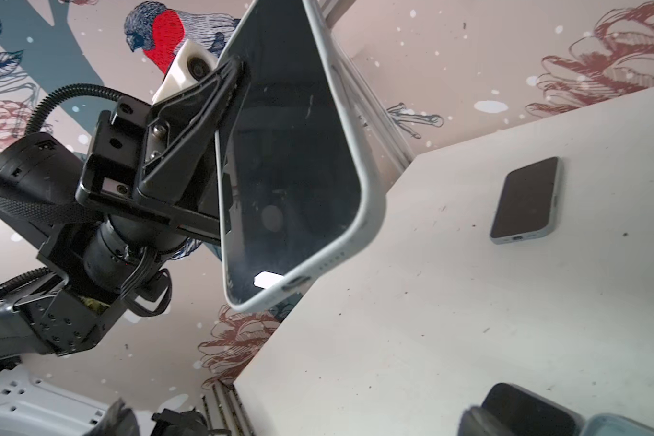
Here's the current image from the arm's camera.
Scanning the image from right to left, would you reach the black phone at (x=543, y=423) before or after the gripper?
before
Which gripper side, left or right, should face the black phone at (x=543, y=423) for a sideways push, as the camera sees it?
right
